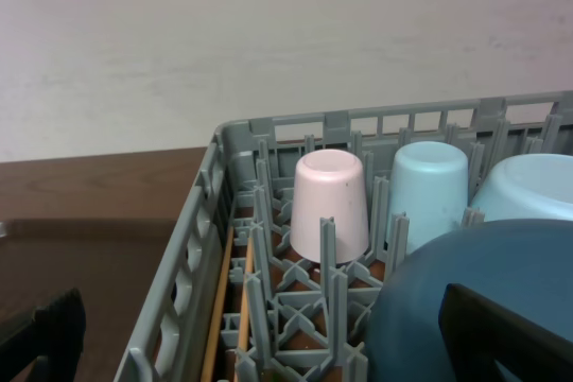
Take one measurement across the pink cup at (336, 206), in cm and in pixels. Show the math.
True size ≈ 6.2 cm
Edges: (293, 206), (365, 206)
Apparent size = 365 - 293 = 72 px
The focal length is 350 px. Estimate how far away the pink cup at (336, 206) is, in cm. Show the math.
Depth = focal length * true size / apparent size = 350 * 6.2 / 72 = 30.1 cm
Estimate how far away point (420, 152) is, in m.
0.293
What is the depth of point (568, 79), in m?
0.539
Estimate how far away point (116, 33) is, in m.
0.548
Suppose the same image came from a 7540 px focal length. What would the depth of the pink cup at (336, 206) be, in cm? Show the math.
Depth = focal length * true size / apparent size = 7540 * 6.2 / 72 = 649.3 cm
